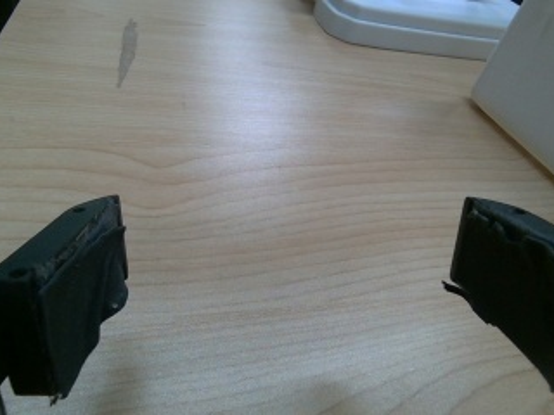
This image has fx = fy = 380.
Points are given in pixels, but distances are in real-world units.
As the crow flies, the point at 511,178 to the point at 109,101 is 228 mm.
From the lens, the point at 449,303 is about 151 mm away.
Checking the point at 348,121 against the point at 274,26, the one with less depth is the point at 348,121.
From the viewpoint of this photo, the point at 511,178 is 226 mm away.
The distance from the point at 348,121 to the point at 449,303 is 120 mm.
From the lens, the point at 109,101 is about 190 mm away.
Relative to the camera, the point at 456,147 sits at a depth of 236 mm.
